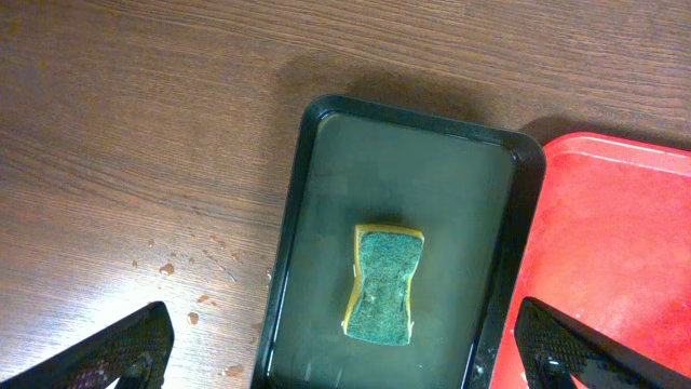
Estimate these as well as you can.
Prompt: What is the separation between the fingertips and the tray at 396,166?
Response: 22.2 cm

Prompt: What is the separation between the fingertips and the sponge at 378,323?
Response: 20.7 cm

